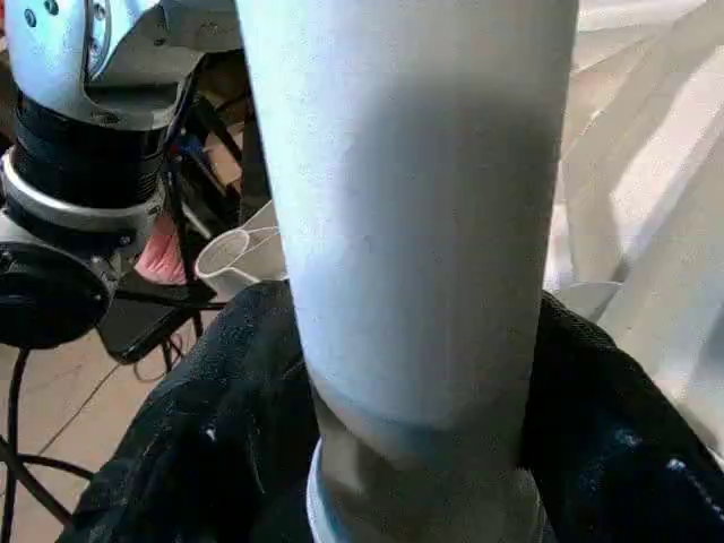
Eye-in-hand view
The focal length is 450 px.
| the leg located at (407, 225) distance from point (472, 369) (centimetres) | 2.5 |
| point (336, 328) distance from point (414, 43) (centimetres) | 3.7 |
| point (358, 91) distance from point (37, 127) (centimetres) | 21.7 |
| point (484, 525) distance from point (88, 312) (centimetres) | 23.2 |
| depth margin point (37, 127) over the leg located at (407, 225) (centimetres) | 14.8 |
